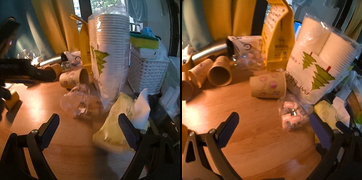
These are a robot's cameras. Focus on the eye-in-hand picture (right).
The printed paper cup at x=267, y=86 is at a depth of 19.4cm.
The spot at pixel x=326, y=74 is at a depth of 14.7cm.
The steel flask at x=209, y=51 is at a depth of 21.7cm.
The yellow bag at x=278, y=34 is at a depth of 20.4cm.
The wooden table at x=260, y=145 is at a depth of 16.7cm.
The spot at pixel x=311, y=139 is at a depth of 19.1cm.
